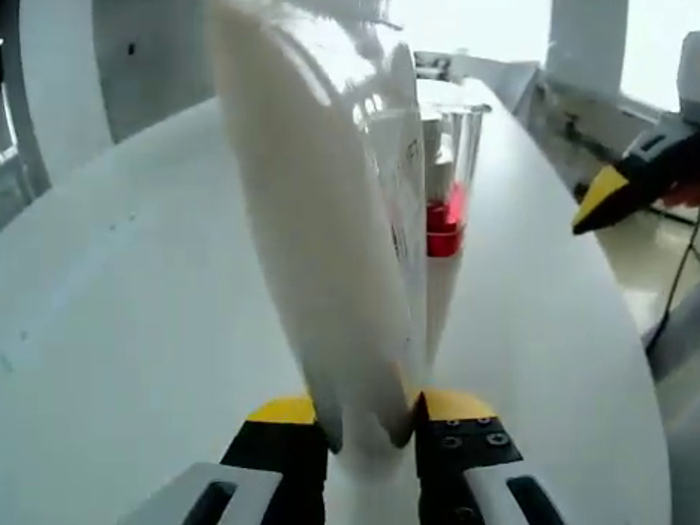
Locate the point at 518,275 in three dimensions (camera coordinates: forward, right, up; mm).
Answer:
(254, 149, -13)

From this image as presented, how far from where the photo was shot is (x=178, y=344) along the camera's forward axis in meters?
0.212

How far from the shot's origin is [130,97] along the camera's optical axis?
2.048 meters

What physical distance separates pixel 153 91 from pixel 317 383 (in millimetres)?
3051

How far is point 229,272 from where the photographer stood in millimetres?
273

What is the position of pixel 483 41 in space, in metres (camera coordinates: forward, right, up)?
(1.567, 0.867, 1.446)

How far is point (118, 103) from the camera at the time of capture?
6.685ft

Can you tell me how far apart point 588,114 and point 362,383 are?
2166 millimetres

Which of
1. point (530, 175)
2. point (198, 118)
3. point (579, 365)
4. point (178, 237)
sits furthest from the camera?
point (198, 118)

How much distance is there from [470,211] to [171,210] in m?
0.379

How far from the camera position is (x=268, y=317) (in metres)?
0.233

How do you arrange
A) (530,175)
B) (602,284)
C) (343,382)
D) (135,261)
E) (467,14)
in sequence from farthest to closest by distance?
(467,14), (530,175), (135,261), (602,284), (343,382)

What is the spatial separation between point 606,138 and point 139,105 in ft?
11.906

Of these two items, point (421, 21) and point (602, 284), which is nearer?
point (602, 284)

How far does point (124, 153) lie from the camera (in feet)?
2.107

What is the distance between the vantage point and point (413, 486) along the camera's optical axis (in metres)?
0.135

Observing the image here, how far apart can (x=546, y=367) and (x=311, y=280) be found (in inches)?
8.18

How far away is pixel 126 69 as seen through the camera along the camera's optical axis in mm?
1865

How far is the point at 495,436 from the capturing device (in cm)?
7.3

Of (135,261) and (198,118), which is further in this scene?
(198,118)

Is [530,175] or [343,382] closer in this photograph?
[343,382]

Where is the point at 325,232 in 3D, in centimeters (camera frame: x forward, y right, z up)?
(4.6, -0.4, 0.4)

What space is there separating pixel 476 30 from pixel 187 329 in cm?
224.4
